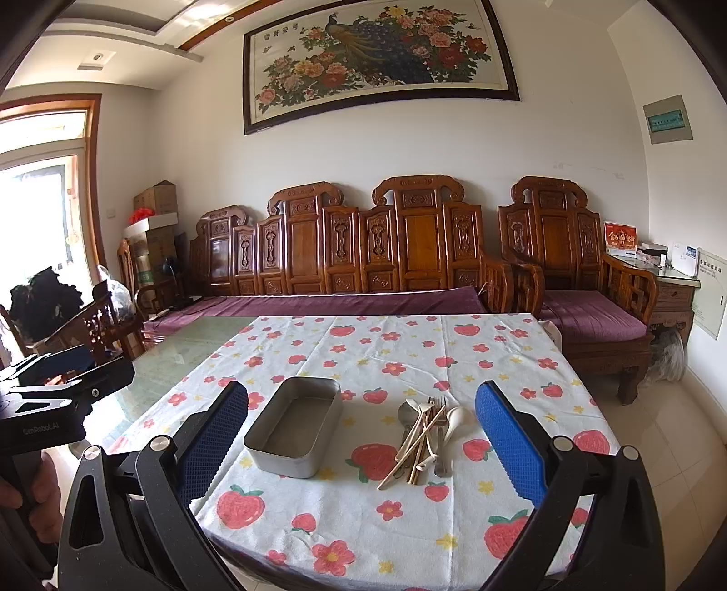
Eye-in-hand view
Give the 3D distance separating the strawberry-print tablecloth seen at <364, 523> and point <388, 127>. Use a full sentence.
The vector from the strawberry-print tablecloth seen at <364, 523> to point <388, 127> has a length of 1.75 m.
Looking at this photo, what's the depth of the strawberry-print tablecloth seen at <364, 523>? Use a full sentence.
The range from the camera to the strawberry-print tablecloth seen at <364, 523> is 0.29 m.
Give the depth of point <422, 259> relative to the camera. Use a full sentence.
The distance between the lens and point <422, 259> is 1.51 m.
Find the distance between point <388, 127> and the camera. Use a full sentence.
The image puts point <388, 127> at a depth of 1.40 m.
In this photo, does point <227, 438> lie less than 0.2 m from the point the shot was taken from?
Yes
